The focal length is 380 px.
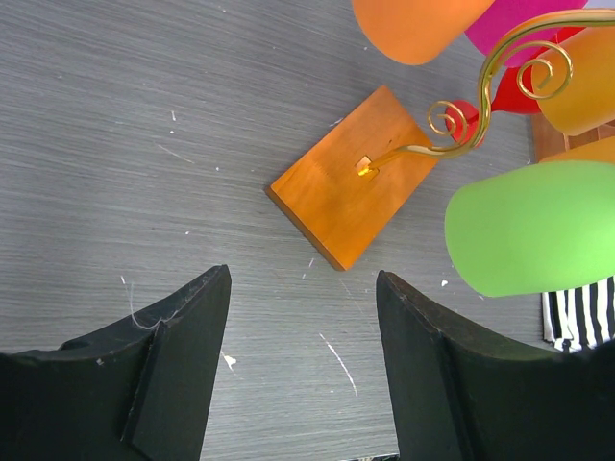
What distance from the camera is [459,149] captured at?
12.50 inches

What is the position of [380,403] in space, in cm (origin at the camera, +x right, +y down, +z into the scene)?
(7.9, 18.8, 41.0)

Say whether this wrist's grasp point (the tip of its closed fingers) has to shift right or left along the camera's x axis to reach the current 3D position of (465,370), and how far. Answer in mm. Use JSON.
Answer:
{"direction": "right", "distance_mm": 30}

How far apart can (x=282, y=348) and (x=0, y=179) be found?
289 millimetres

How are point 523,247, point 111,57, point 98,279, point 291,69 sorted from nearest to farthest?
point 523,247, point 98,279, point 111,57, point 291,69

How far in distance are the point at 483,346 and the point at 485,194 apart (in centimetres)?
18.1

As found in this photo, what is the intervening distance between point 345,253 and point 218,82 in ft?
0.748

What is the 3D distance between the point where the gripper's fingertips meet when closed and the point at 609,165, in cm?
17.4

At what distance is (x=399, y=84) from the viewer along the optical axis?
0.506 meters

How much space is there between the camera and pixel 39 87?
331mm

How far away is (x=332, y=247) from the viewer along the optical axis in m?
0.399

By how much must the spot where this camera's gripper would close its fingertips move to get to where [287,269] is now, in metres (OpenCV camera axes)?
(-0.019, 0.022, 0.246)

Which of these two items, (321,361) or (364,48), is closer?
(321,361)

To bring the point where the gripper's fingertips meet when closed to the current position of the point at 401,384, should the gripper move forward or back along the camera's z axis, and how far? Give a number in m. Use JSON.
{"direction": "back", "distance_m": 0.039}

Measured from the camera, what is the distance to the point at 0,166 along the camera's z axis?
0.309 meters

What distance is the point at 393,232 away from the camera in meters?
0.458

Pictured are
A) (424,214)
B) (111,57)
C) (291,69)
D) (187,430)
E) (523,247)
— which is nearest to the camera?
(187,430)

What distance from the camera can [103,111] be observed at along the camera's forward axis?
0.349 m

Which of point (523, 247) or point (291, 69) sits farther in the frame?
point (291, 69)

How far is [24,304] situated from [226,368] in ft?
0.574

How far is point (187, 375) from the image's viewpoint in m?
0.098

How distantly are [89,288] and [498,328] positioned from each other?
484 mm

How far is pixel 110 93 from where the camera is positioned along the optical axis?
1.162 feet

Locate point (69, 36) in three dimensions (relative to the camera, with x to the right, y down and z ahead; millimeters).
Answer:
(-223, -184, 349)

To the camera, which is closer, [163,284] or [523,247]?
[523,247]

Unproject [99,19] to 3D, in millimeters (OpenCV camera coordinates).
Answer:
(-203, -208, 362)
